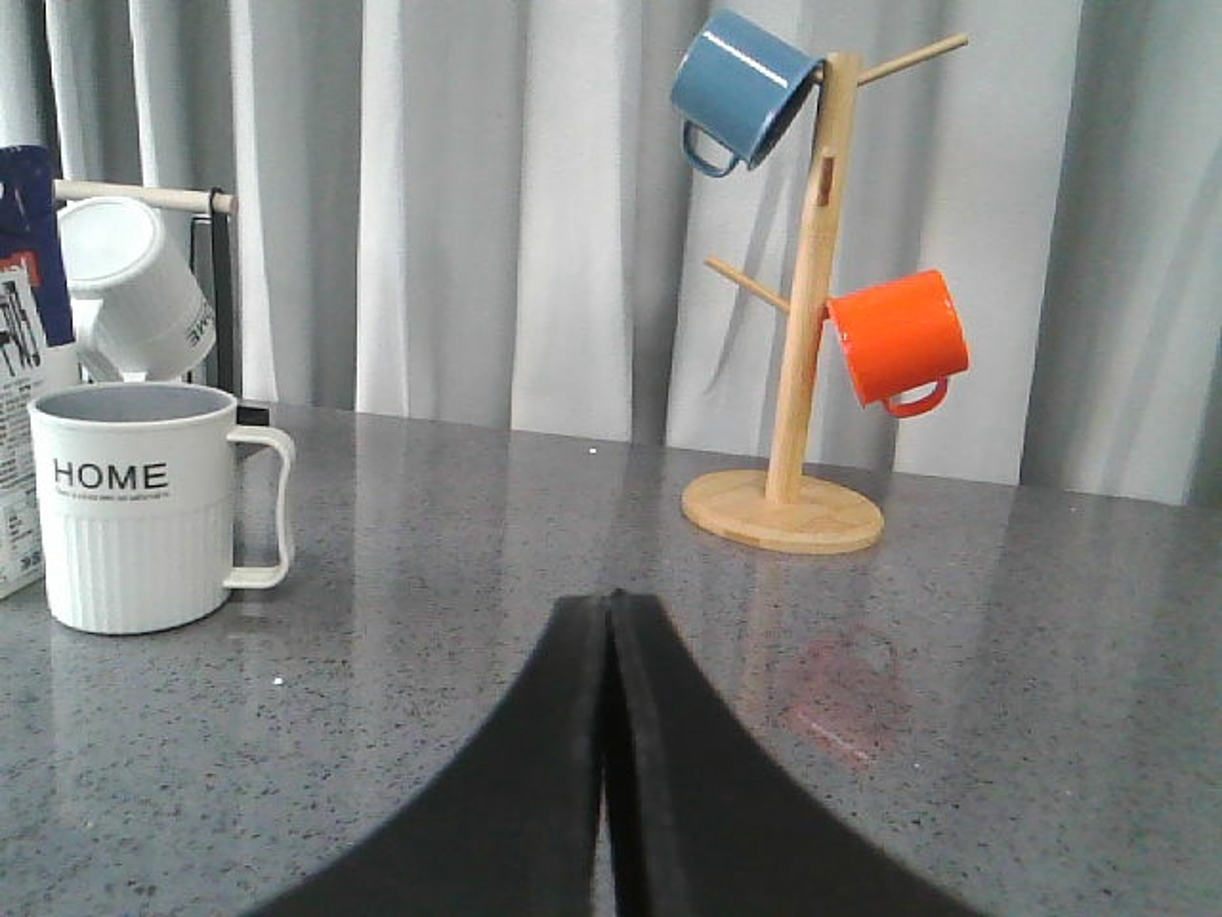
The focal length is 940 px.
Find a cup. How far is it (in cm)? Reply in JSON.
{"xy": [132, 505], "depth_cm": 39.6}
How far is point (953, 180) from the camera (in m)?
0.692
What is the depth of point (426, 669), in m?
0.410
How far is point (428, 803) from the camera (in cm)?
7.0
